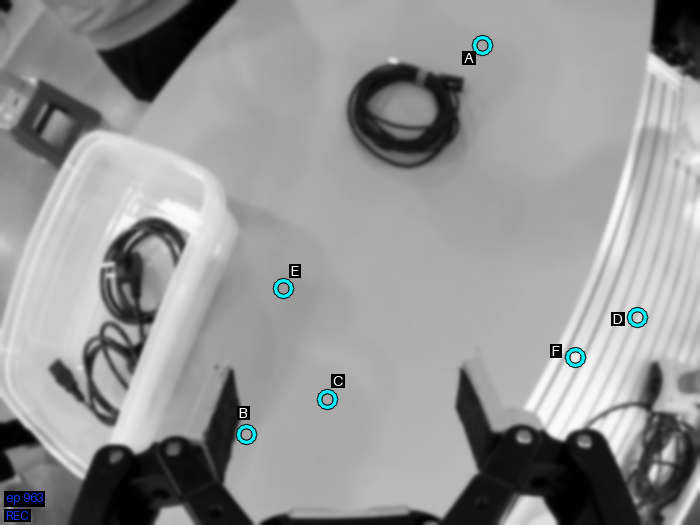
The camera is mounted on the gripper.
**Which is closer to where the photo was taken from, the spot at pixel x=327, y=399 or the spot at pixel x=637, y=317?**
the spot at pixel x=327, y=399

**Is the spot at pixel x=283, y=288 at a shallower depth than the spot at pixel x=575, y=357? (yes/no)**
yes

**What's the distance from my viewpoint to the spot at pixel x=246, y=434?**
39.7 centimeters

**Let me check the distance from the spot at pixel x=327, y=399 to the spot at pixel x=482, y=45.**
47.8 centimeters

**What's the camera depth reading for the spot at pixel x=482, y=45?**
44.6 centimeters

